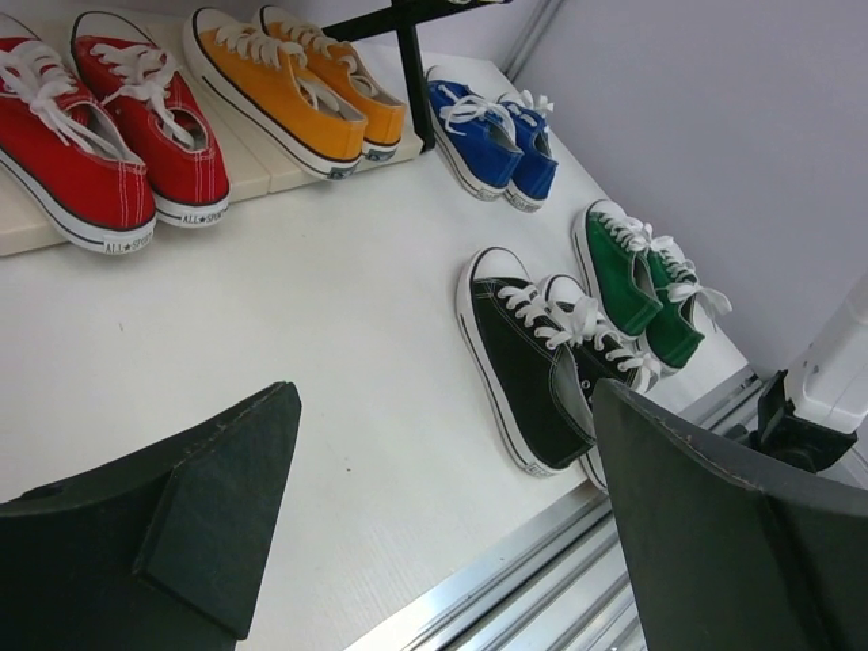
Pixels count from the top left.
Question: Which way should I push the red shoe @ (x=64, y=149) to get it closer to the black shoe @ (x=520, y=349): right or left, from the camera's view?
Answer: right

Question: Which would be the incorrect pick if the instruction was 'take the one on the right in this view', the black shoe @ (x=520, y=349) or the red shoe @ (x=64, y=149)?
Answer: the red shoe

